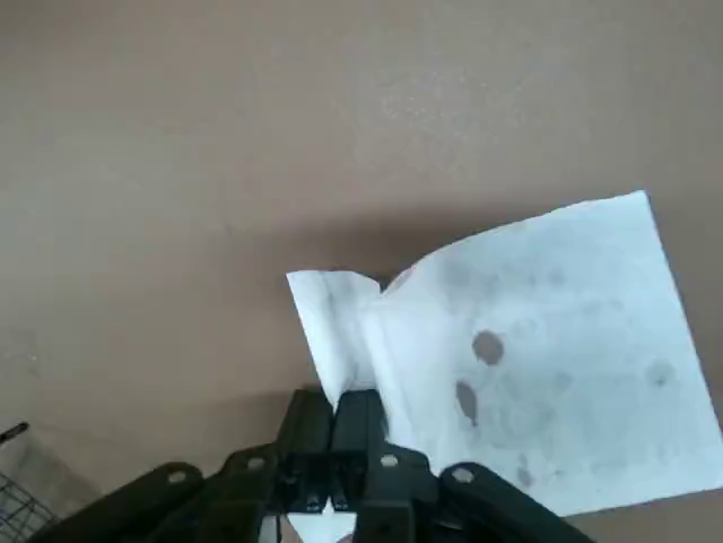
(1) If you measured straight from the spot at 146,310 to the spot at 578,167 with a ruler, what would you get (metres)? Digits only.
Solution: 0.178
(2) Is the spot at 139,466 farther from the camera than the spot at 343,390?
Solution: yes
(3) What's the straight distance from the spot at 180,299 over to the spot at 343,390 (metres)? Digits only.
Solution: 0.083
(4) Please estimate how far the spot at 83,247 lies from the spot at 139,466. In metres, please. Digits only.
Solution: 0.107
